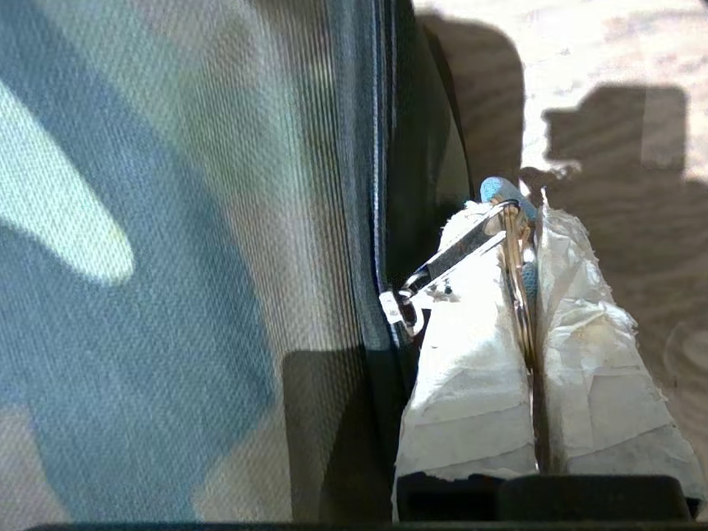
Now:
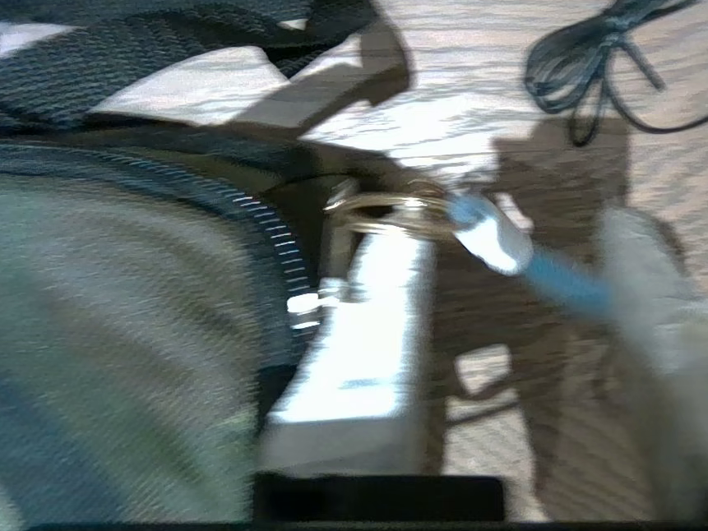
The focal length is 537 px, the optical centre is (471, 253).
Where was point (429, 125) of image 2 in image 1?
[587, 30]
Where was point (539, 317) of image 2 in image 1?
[704, 231]
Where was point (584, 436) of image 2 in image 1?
out of view
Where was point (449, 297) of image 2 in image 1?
[608, 212]
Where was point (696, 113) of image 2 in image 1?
out of view
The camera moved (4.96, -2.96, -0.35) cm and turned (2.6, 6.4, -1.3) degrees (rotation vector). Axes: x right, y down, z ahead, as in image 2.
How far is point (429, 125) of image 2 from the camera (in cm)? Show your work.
Same point in image 1: (587, 30)
Lens distortion: small
With the camera's turn undone = (587, 30) rotated by (-2.6, -6.4, 1.3) degrees = (529, 64)
Disparity in x = 529 − 429 = 100 px
Pixels from centre = 529 − 471 = 58 px
Depth = (focal length × move right − pixels from centre × move ahead) / disparity = (537 × 4.96 − 58 × (-0.35)) / 100 = (2663.52 − (-20.3)) / 100 = 2683.82 / 100 = 26.8 cm
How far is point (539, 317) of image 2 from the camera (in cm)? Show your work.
Same point in image 1: (704, 231)
Lens distortion: small
With the camera's turn undone = (704, 231) rotated by (-2.6, -6.4, 1.3) degrees = (636, 260)
Disparity in x = 636 − 539 = 97 px
Pixels from centre = 636 − 471 = 165 px
Depth = (focal length × move right − pixels from centre × move ahead) / disparity = (537 × 4.96 − 165 × (-0.35)) / 97 = (2663.52 − (-57.75)) / 97 = 2721.27 / 97 = 28.1 cm
